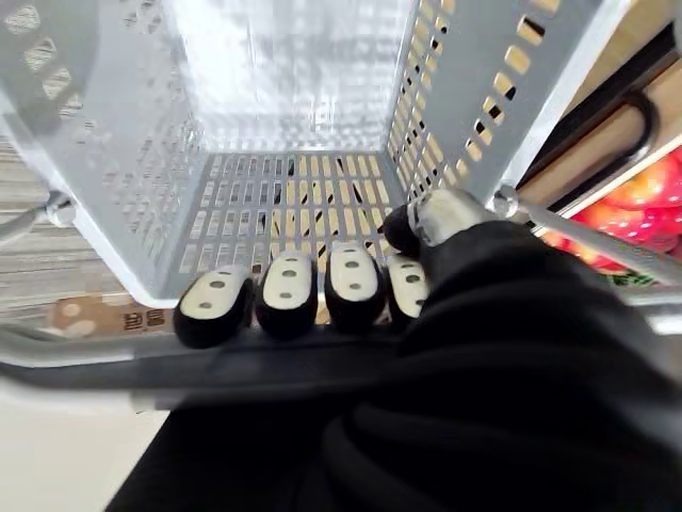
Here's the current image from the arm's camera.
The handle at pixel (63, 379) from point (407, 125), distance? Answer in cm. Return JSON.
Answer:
{"estimate_cm": 30.6}
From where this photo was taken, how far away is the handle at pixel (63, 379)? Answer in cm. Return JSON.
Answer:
{"estimate_cm": 6.4}
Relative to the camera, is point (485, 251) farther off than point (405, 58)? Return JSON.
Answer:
{"estimate": false}
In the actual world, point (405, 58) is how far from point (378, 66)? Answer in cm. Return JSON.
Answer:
{"estimate_cm": 2.6}
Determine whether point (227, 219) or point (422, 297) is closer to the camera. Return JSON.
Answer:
{"estimate": "point (422, 297)"}
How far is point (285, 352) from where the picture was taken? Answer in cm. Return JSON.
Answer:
{"estimate_cm": 7.4}
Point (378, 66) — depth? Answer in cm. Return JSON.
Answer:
{"estimate_cm": 30.9}
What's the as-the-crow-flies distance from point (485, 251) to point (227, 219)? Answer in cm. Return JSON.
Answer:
{"estimate_cm": 27.1}
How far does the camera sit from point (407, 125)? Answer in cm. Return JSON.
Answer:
{"estimate_cm": 31.1}
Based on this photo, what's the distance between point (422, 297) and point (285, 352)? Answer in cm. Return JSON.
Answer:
{"estimate_cm": 3.6}
